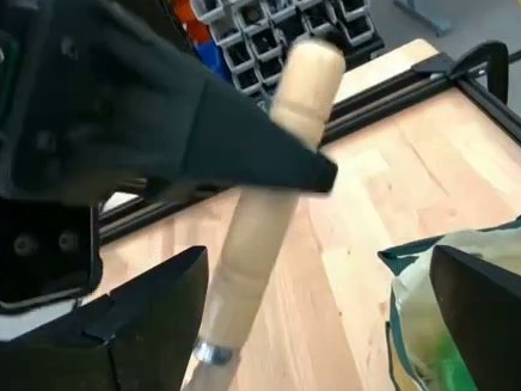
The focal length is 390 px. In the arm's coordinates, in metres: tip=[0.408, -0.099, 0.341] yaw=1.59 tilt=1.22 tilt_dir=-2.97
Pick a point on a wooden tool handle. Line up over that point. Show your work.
Wooden tool handle: at (304, 101)
Spot straight below the gripper: below the image
Error right in the image ≈ 0.010 m
Error up in the image ≈ 0.029 m
Image right, in the arm's axes = (cos(yaw), sin(yaw)) = (cos(1.59), sin(1.59)) = (-0.019, 1.000)
Image up, in the arm's axes = (-sin(yaw), cos(yaw)) = (-1.000, -0.019)
Move = error right × image right + error up × image up = 0.010 × (-0.019, 1.000) + 0.029 × (-1.000, -0.019) = (-0.029, 0.009) m
Target = tip + move = (0.408, -0.099) + (-0.029, 0.009) = (0.379, -0.090) m
Distance to move = √((-0.029)² + 0.009²) = 0.030 m
Lined up already (within 0.02 m)? 0.030 ≥ 0.02, so no
